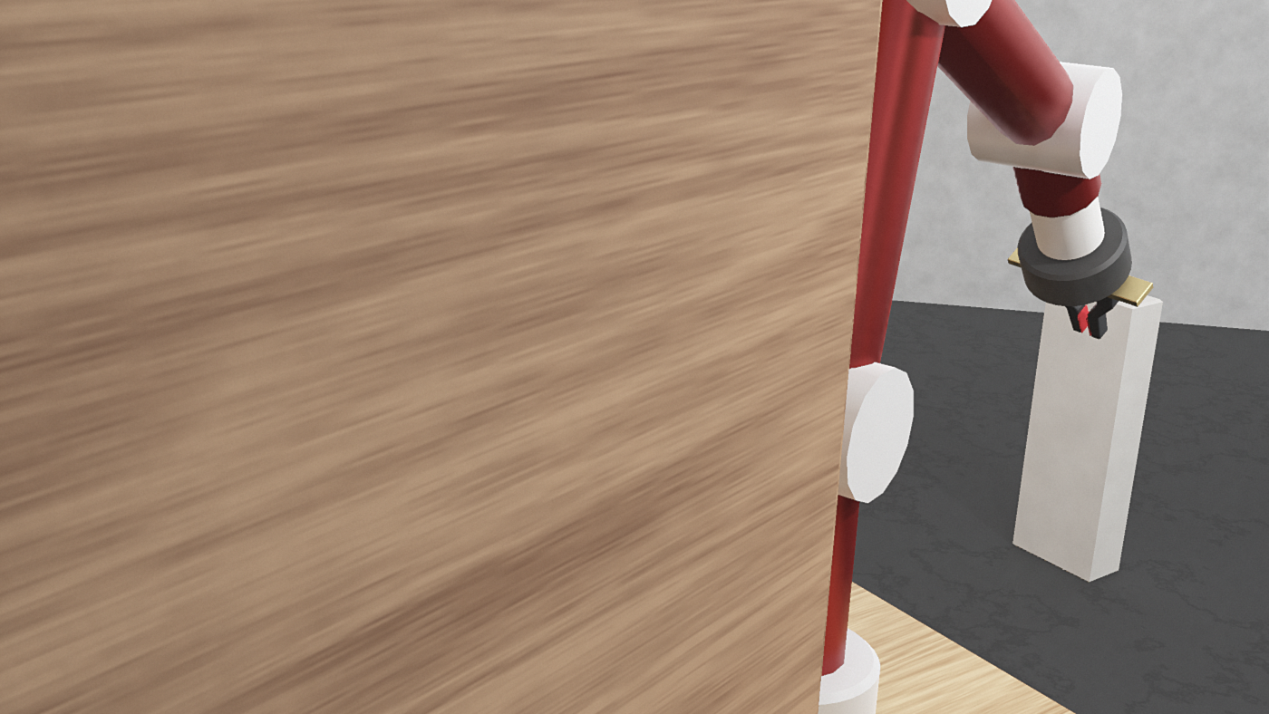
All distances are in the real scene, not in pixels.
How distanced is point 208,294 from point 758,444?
27.1 cm

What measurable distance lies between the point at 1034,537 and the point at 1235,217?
5.283 feet

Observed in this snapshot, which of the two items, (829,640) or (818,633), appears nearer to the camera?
(818,633)

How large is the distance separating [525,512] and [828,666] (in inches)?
15.49

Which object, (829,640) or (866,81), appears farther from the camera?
(829,640)

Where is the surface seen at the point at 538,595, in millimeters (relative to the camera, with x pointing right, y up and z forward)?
(-32, -79, 469)

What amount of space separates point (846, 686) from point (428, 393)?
45.6cm

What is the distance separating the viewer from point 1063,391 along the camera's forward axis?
233.0cm

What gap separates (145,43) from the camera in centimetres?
31.0

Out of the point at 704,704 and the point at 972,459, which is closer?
the point at 704,704

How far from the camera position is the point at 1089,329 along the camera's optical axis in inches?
43.90

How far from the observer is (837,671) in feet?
2.634

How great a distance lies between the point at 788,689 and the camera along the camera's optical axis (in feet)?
2.068

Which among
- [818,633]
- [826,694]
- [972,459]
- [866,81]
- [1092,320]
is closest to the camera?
[866,81]

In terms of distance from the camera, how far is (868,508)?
2.598 m

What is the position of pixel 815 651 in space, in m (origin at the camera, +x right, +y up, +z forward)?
(0.082, -0.134, 0.643)

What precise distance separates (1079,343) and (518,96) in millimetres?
2027

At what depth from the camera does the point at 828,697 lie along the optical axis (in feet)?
2.562

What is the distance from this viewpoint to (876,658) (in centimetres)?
82.3

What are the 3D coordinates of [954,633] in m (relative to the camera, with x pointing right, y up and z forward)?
(0.491, -0.426, 2.185)

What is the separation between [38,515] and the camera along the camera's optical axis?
317 mm

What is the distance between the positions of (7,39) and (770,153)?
0.950 ft

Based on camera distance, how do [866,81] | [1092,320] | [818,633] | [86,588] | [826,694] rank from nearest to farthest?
1. [86,588]
2. [866,81]
3. [818,633]
4. [826,694]
5. [1092,320]
